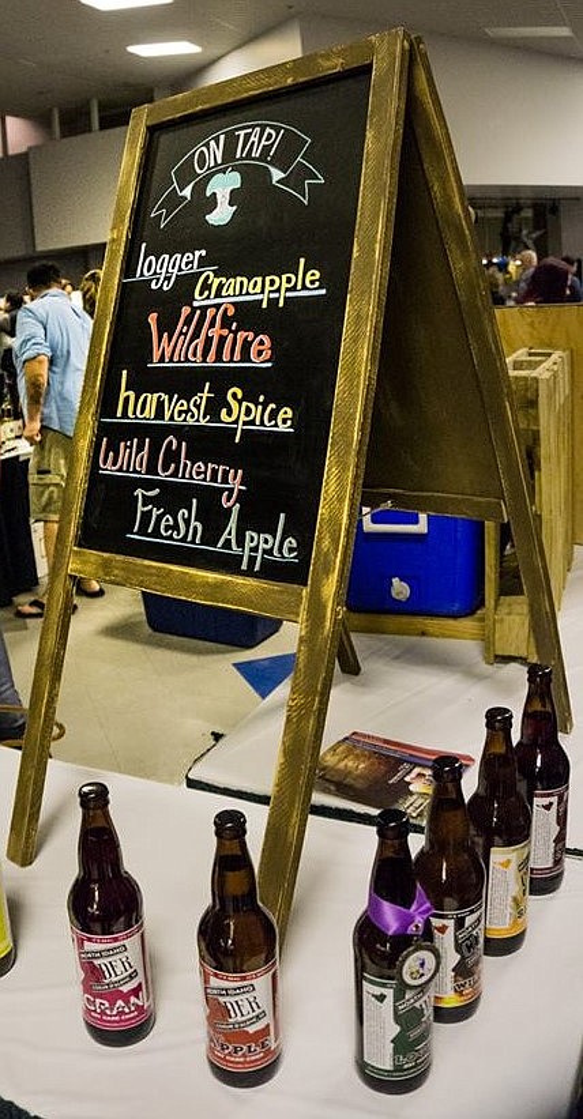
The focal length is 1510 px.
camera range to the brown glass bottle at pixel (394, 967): 1.55 meters
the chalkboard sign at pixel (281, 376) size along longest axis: 1.14 meters
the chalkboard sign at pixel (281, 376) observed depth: 1.88 meters
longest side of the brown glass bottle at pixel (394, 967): 0.30 meters
